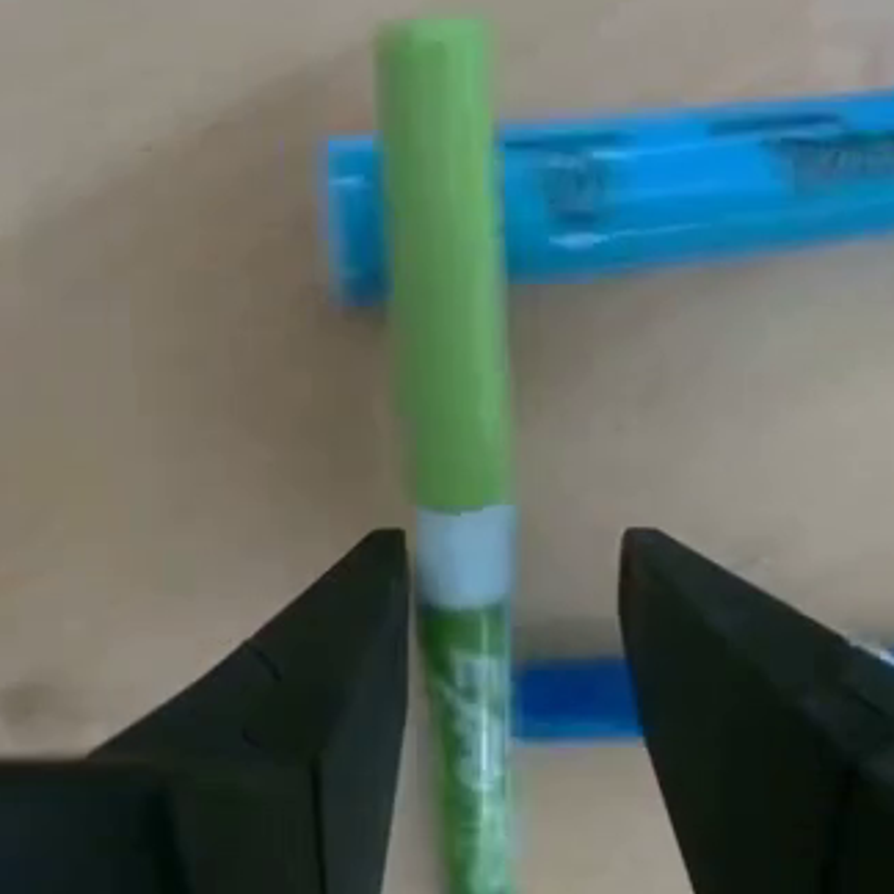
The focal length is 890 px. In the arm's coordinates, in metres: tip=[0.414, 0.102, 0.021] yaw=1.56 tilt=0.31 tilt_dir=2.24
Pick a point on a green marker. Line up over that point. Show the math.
Green marker: at (451, 346)
Where the gripper would land: (500, 575)
Error right in the image ≈ -0.011 m
Error up in the image ≈ 0.029 m
Image right, in the arm's axes = (cos(yaw), sin(yaw)) = (cos(1.56), sin(1.56)) = (0.011, 1.000)
Image up, in the arm's axes = (-sin(yaw), cos(yaw)) = (-1.000, 0.011)
Move = error right × image right + error up × image up = -0.011 × (0.011, 1.000) + 0.029 × (-1.000, 0.011) = (-0.029, -0.011) m
Goal = tip + move = (0.414, 0.102) + (-0.029, -0.011) = (0.385, 0.091) m
Length of the move = √((-0.029)² + (-0.011)²) = 0.031 m
Lined up before the move (within 0.02 m)? 0.031 ≥ 0.02, so no
